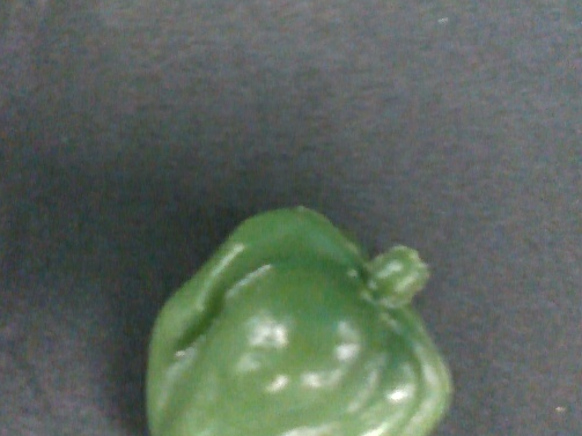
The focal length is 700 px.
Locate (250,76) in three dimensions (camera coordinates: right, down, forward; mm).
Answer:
(-9, -32, 157)

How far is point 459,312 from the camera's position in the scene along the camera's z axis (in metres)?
0.157

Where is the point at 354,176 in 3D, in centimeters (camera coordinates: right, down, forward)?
(1.4, -0.9, 15.7)

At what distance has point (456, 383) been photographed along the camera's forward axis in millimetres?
157

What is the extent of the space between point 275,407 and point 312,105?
0.229 ft

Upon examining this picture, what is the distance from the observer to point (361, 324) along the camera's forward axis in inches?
4.61

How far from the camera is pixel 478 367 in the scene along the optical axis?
0.157m

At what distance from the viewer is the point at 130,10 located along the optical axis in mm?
157

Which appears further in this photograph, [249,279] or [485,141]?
[485,141]

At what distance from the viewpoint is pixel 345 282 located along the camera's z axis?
0.396 ft

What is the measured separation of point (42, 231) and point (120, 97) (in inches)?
1.37

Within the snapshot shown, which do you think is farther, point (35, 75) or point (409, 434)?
point (35, 75)

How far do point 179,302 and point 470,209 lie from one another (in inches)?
2.67

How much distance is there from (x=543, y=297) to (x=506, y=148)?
34 millimetres

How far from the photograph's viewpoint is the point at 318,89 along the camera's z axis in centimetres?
15.7

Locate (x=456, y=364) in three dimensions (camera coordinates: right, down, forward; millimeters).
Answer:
(36, 32, 157)

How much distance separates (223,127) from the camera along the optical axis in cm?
15.7

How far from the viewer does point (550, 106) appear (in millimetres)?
157

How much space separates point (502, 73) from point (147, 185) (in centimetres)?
8.2

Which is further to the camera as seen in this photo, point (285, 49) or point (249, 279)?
point (285, 49)

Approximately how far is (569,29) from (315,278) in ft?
0.280
